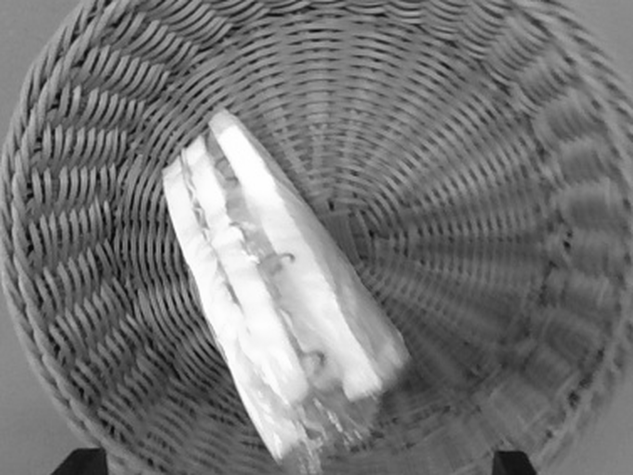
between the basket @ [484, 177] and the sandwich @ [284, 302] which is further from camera The basket
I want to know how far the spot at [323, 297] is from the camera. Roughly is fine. 24 centimetres
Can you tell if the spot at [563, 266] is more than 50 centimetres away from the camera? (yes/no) No
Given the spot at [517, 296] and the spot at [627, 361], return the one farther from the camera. The spot at [517, 296]
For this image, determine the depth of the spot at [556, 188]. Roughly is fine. 31 centimetres
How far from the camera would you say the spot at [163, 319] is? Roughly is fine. 34 centimetres
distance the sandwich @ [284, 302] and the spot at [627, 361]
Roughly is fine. 16 centimetres
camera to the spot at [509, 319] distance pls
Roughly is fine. 33 centimetres
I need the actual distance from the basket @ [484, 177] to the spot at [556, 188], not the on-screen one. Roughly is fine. 3 centimetres
